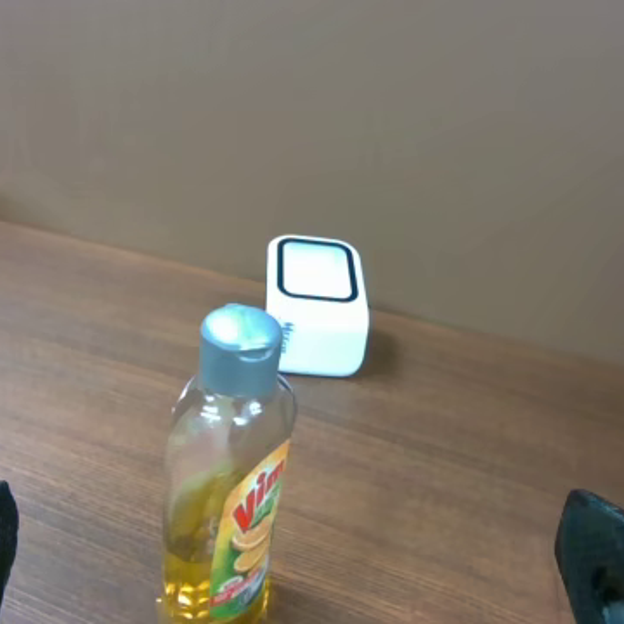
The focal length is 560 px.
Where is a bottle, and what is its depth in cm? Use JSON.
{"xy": [236, 406], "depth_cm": 21.0}
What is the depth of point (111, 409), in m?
0.415
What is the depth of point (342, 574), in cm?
31.0
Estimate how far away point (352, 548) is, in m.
0.328
